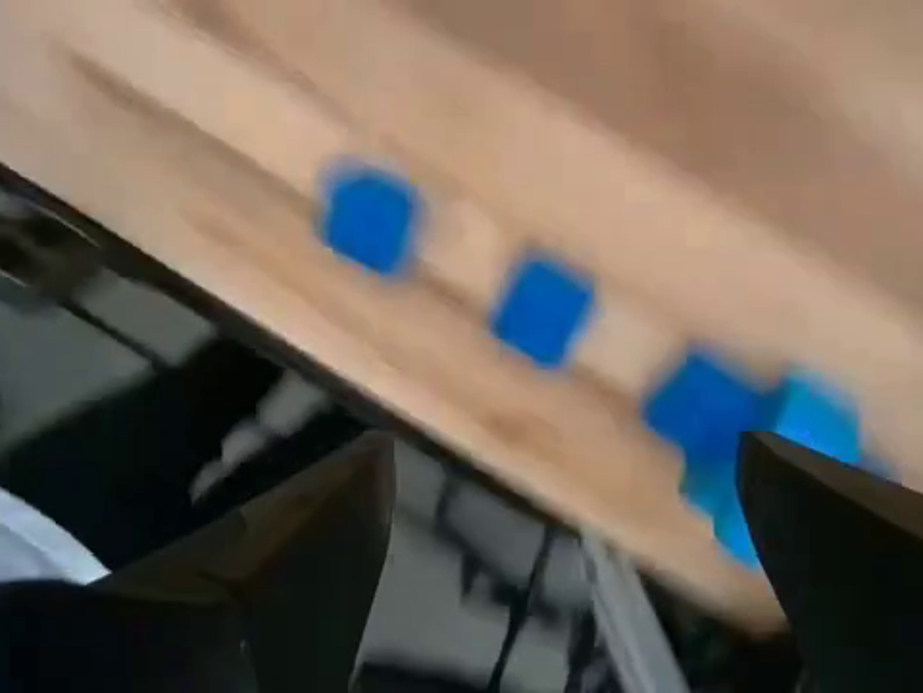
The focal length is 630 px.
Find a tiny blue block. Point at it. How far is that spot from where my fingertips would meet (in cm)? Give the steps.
Where the fingertips would meet: at (576, 454), depth ≈ 10.9 cm
Tiny blue block: at (372, 199), depth ≈ 24.5 cm
Forward = object depth - fingertip depth = 24.5 - 10.9 = 13.6 cm
Right of the fingertips ≈ -6.7 cm
Down from the fingertips ≈ -7.7 cm
Straight-line distance = √(forward² + right² + down²) = √(13.6² + (-6.7)² + (-7.7)²) = 17.0 cm
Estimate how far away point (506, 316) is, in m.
0.235
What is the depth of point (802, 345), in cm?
21.9
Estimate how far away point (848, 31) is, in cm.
16.2
